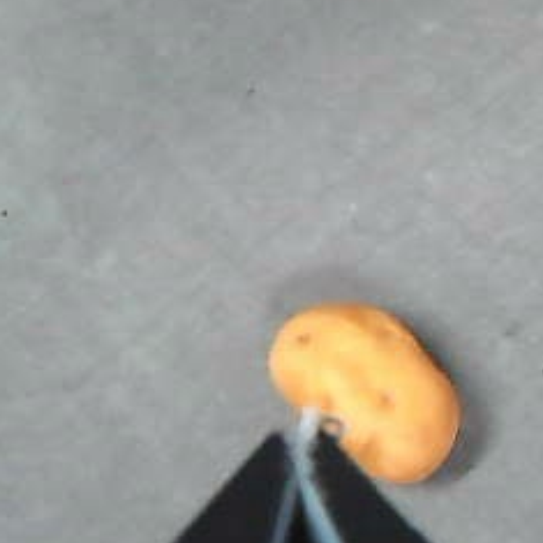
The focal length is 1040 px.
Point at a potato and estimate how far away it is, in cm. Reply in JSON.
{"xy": [366, 391], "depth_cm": 43.7}
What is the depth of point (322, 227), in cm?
52.8
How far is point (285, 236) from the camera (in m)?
0.526
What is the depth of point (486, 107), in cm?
55.4
